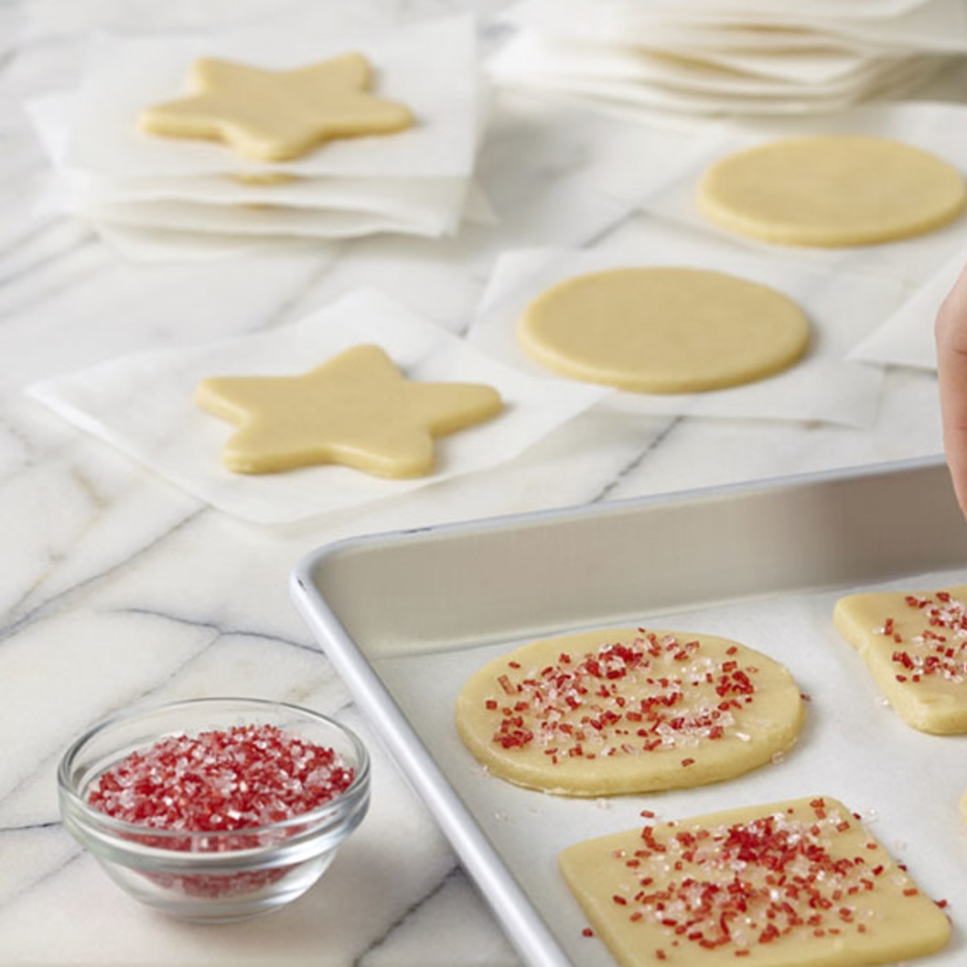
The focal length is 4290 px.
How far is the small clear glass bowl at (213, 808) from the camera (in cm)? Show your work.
Edge pixels: (59, 800), (369, 800)
Physical size ≈ 6.2 cm
Size in pixels = 369 - 59 = 310 px
Distance = focal length × physical size / size in pixels = 4290 × 6.2 / 310 = 85.8 cm
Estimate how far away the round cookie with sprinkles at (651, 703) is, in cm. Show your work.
Edge pixels: (455, 725), (803, 694)
Physical size ≈ 7.4 cm
Size in pixels = √((803 - 455)² + (725 - 694)²) = 349 px
Distance = focal length × physical size / size in pixels = 4290 × 7.4 / 349 = 91.0 cm
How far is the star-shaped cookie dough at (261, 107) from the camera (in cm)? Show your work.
Edge pixels: (140, 128), (415, 118)
Physical size ≈ 7.5 cm
Size in pixels = √((415 - 140)² + (128 - 118)²) = 275 px
Distance = focal length × physical size / size in pixels = 4290 × 7.5 / 275 = 117.0 cm
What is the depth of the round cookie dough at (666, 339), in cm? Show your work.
Edge pixels: (518, 330), (812, 332)
Physical size ≈ 7.5 cm
Size in pixels = √((812 - 518)² + (332 - 330)²) = 294 px
Distance = focal length × physical size / size in pixels = 4290 × 7.5 / 294 = 109.4 cm
